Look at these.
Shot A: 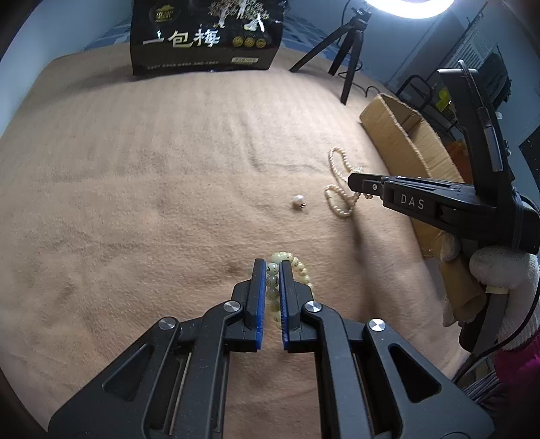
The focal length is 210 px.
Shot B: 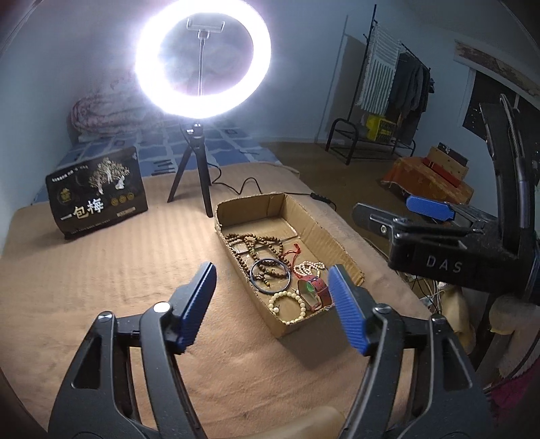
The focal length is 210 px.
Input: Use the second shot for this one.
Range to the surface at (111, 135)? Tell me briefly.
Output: Roughly 81.6 centimetres.
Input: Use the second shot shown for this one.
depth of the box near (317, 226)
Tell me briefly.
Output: The box near (317, 226) sits about 39.9 centimetres away.
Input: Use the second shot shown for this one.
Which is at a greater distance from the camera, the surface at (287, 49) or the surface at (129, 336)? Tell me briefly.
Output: The surface at (287, 49), by depth.
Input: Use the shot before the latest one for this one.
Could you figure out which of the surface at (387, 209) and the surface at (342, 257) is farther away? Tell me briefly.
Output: The more distant is the surface at (387, 209).
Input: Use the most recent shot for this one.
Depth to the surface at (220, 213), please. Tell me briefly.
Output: 40.3 centimetres or so.
